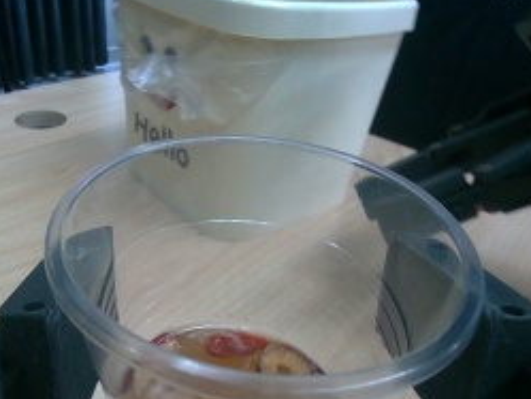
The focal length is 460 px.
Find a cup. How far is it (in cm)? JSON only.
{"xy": [205, 380], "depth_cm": 6.2}
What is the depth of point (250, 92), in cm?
25.2
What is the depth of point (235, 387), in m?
0.061
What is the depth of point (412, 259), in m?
0.100
